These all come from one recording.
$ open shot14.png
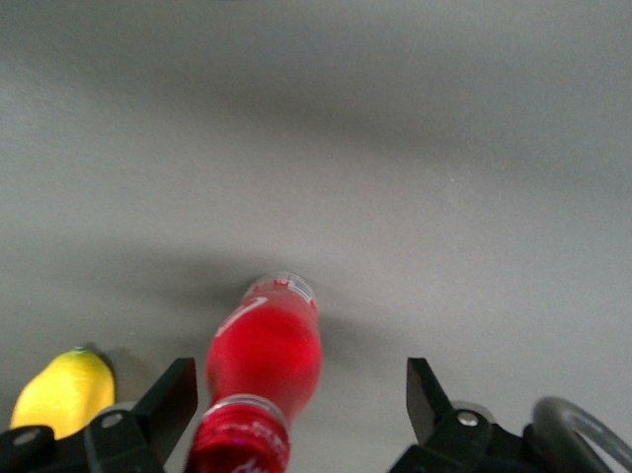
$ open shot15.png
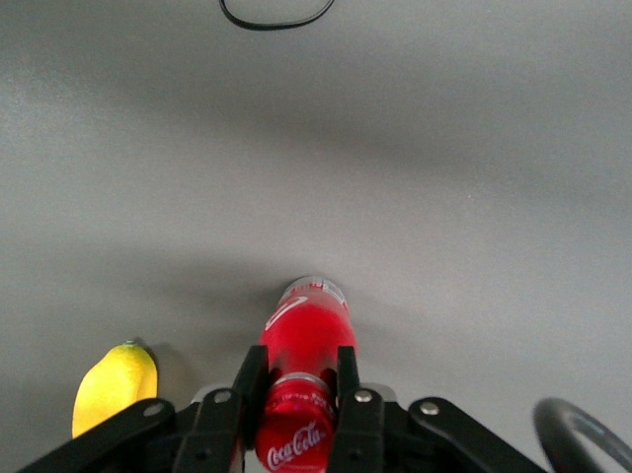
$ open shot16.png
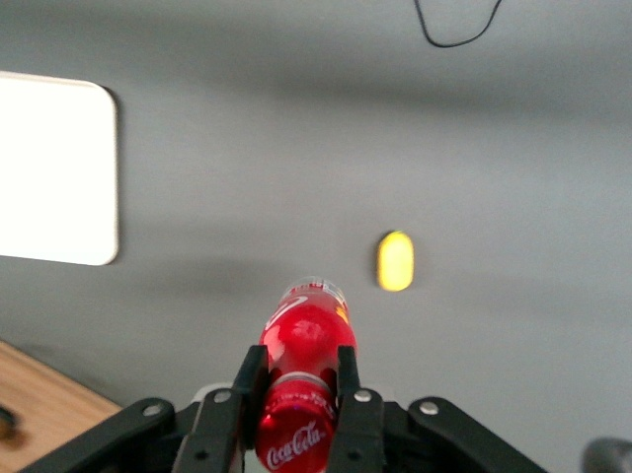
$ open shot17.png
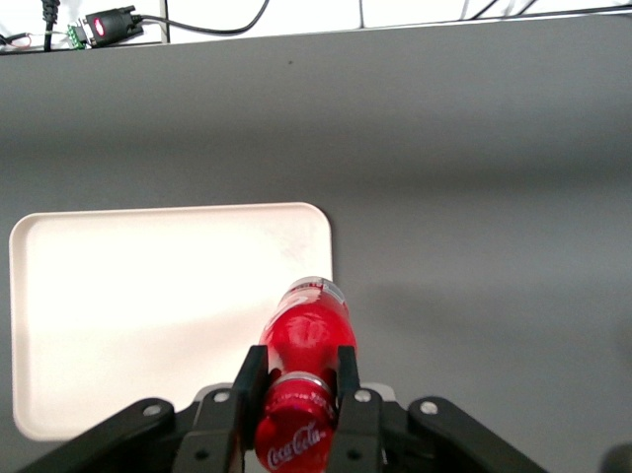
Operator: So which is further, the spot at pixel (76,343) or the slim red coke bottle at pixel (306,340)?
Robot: The spot at pixel (76,343)
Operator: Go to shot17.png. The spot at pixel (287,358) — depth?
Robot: About 0.152 m
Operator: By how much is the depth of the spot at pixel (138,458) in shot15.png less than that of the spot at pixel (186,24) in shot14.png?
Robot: 0.161 m
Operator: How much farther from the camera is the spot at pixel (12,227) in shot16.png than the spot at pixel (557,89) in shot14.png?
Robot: 0.296 m
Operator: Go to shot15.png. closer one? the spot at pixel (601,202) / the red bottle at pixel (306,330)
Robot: The red bottle at pixel (306,330)
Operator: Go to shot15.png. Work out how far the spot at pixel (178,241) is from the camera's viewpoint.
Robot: About 0.296 m
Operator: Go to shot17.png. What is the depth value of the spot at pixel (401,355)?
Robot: About 0.444 m
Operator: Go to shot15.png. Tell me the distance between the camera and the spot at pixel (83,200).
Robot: About 0.292 m
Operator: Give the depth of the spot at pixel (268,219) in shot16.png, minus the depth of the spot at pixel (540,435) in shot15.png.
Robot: 0.255 m
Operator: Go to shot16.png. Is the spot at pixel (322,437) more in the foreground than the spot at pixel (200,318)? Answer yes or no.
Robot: Yes
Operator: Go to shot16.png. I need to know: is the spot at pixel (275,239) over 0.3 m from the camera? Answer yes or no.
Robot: Yes
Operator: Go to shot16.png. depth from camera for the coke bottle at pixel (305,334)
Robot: About 0.168 m
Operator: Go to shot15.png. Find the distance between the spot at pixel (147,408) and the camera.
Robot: About 0.102 m
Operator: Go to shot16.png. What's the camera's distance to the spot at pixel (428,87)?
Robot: About 0.527 m
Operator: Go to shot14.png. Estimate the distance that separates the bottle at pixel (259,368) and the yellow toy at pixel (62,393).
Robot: About 0.170 m
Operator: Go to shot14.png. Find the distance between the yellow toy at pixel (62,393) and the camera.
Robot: About 0.225 m
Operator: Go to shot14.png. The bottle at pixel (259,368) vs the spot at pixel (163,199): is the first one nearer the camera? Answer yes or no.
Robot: Yes
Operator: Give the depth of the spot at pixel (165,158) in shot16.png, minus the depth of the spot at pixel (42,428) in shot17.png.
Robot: 0.105 m
